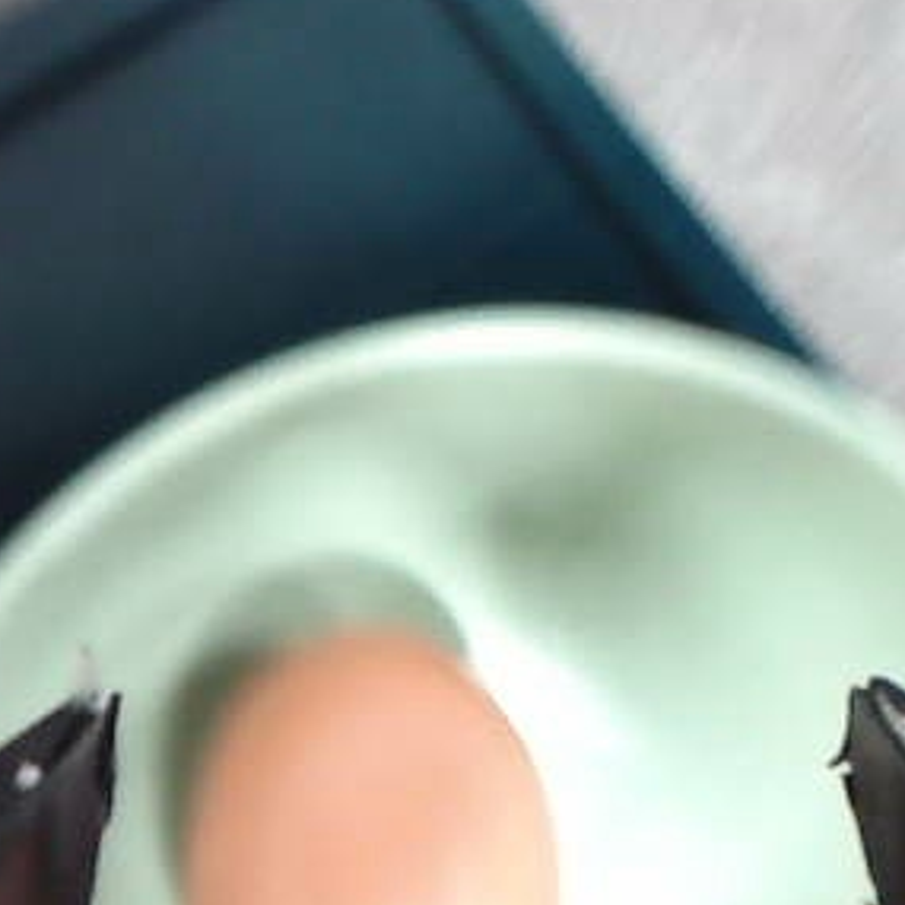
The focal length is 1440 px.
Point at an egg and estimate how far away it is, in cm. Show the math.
Location: (369, 852)
Opposite edges: (185, 887), (554, 887)
Span in the image = 554 - 185 = 369 px
Real span ~ 4.4 cm
Depth = focal length * real span / span in the image = 1440 * 4.4 / 369 = 17.2 cm
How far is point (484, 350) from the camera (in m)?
0.155
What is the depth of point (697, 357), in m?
0.156
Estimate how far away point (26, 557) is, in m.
0.144
